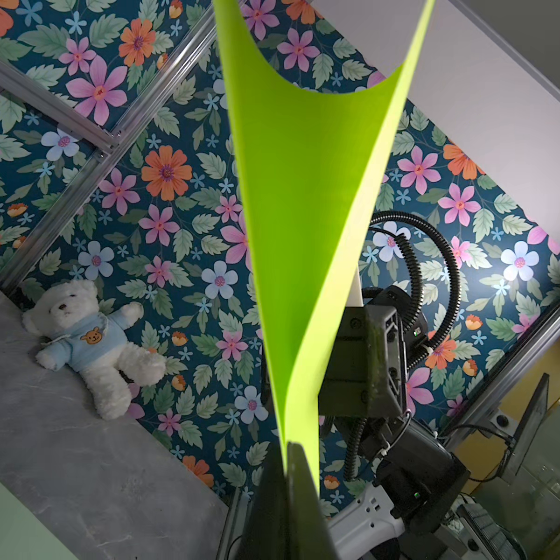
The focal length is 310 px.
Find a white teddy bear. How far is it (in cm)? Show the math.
Position in the image: (89, 343)
Edge pixels: (47, 290), (141, 385)
Span in the image = sqrt((141 - 47)^2 + (385 - 290)^2) = 134 px
Actual span: about 28.6 cm
Distance = focal length * actual span / span in the image = 310 * 28.6 / 134 = 66.2 cm
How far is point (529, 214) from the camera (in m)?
0.735
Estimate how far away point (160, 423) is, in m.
0.793
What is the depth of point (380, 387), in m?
0.208
